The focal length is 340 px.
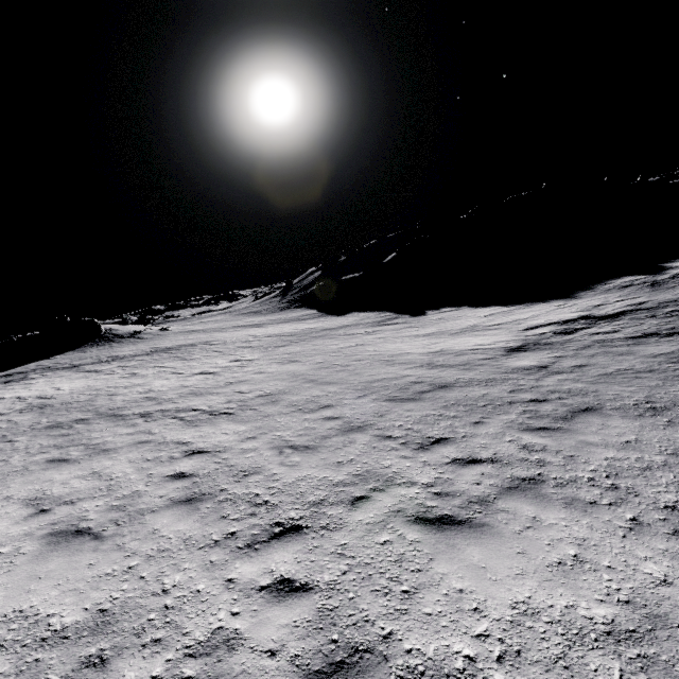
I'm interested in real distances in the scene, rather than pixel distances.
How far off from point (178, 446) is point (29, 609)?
478 centimetres

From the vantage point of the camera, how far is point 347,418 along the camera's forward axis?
9789 millimetres

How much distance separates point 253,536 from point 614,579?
15.3 ft

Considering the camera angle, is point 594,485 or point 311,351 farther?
point 311,351

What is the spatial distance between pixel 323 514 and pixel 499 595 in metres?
2.70

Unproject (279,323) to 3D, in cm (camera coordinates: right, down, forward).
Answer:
(-815, -224, 4616)

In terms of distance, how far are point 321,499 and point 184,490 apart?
2.81 metres

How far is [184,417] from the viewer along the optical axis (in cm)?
1135

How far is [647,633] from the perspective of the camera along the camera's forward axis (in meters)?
3.32

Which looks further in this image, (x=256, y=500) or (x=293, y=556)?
(x=256, y=500)

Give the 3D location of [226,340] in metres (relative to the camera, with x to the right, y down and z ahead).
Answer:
(-11.08, 0.05, 33.28)

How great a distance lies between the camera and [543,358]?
45.5ft

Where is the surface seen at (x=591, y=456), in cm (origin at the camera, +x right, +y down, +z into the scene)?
(486, 226, 655)

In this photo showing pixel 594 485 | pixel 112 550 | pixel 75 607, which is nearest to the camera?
pixel 75 607

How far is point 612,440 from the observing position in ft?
23.1

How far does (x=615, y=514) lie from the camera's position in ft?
16.5

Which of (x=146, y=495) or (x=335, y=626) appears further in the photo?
(x=146, y=495)

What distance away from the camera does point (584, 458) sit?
21.3 ft

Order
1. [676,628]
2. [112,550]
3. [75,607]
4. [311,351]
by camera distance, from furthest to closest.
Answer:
[311,351] > [112,550] > [75,607] > [676,628]

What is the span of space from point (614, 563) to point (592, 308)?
21.8 metres

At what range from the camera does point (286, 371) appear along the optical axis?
1662cm

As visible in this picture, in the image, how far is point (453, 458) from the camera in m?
7.03

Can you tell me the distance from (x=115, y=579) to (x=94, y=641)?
91 cm
